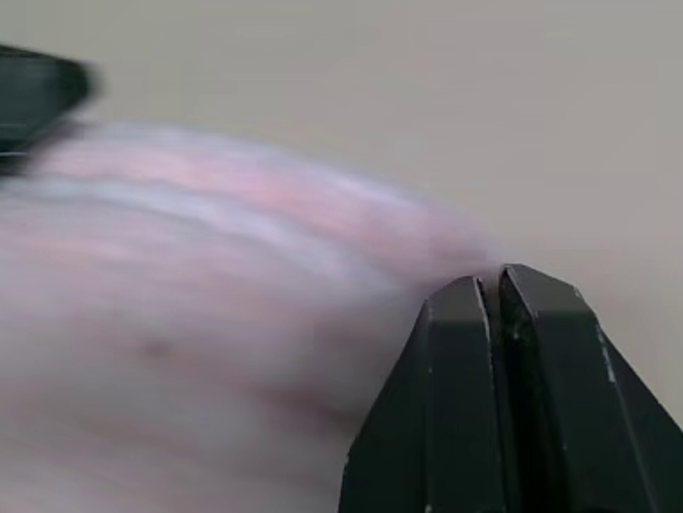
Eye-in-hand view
Question: How much greater is the camera distance to point (427,278) than to point (544,373), in inches? Answer in JSON.
Answer: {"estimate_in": 1.2}

Question: Please determine how far apart point (6,225) and point (427,271) are. Use inches. Answer in JSON.
Answer: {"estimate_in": 2.2}

Question: Tell me the distance between point (463,350) and point (544,373). Use inches. Answer in JSON.
Answer: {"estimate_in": 0.4}

Question: Which is closer to where the photo was taken from, point (456,368) or point (427,271)? Answer in JSON.
Answer: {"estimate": "point (456,368)"}

Question: Point (92,321) — depth, in inches? Answer in JSON.
Answer: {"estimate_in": 3.5}

Question: What's the z-distance of point (6,225) from the camera, in inches? Answer in JSON.
Answer: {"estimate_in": 3.8}

Question: distance camera point (463,350)
Use inches. Answer in JSON.
Answer: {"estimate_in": 2.8}

